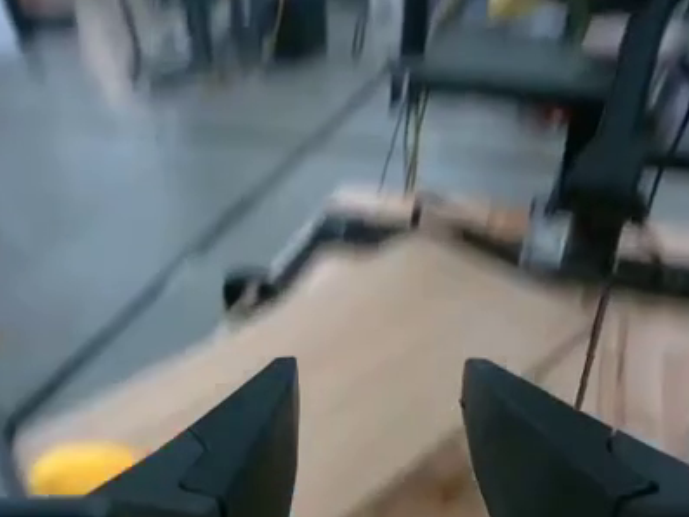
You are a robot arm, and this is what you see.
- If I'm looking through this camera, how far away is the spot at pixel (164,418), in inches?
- 15.5 inches
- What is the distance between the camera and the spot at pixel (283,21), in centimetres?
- 436.7 centimetres
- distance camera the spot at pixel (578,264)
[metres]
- 0.687 metres
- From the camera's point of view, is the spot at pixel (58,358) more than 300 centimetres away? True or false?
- false
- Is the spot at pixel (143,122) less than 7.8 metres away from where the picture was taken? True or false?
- true
